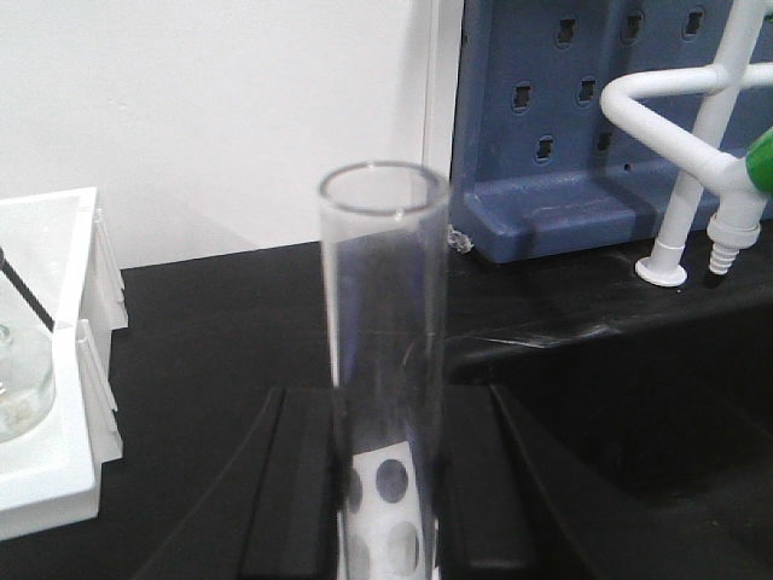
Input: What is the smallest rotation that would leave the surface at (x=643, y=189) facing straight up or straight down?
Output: 2 deg
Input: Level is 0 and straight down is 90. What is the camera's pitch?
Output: 36 deg
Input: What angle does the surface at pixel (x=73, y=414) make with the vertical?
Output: 38 deg
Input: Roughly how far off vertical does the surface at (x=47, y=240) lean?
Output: 15 deg
